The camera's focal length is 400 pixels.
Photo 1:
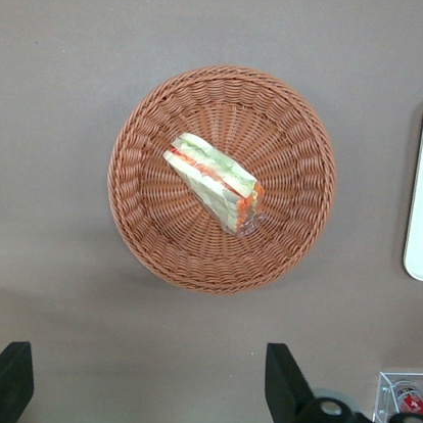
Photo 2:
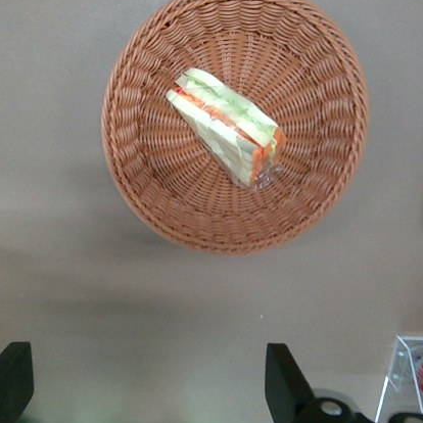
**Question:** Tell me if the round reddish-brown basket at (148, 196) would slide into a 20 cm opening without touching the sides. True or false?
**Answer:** False

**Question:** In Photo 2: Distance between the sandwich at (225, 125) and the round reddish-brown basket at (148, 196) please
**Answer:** 14.0 cm

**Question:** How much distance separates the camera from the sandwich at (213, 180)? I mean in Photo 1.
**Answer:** 46.0 cm

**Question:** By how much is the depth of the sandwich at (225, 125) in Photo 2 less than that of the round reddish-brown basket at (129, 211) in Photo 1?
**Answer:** 14.6 cm

